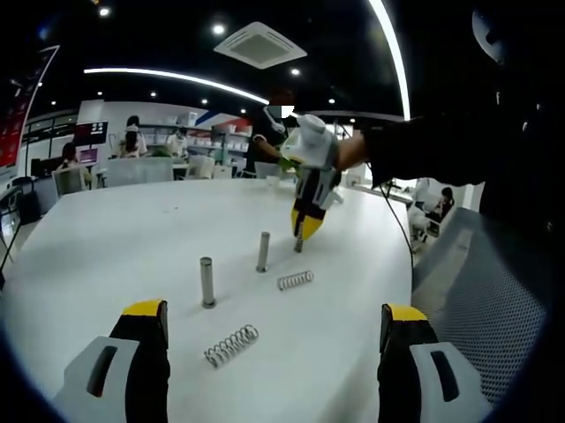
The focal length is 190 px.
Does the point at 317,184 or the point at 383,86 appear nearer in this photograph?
the point at 317,184

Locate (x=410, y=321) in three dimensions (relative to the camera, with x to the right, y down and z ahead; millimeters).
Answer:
(69, 55, 70)

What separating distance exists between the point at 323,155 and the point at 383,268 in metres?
0.23

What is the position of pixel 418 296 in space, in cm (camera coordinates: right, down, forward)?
(23.7, 13.3, 23.5)

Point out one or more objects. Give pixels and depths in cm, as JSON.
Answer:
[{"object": "short grey stub", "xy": [298, 243], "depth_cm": 34.1}]

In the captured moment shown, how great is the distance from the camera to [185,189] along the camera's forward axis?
0.82 m

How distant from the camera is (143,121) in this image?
9.947 ft

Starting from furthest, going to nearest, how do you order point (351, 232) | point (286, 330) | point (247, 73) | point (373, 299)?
point (247, 73) → point (351, 232) → point (373, 299) → point (286, 330)

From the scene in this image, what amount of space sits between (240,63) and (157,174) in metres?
2.99

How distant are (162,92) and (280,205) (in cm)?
466.1

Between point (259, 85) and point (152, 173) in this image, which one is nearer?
point (152, 173)

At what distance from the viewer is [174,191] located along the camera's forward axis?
732mm

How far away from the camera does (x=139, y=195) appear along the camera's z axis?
612mm

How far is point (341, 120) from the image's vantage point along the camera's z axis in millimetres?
4335

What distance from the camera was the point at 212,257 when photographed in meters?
0.28

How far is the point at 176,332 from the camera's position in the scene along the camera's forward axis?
0.438ft

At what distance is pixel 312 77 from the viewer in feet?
9.47

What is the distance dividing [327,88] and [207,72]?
2.53 metres
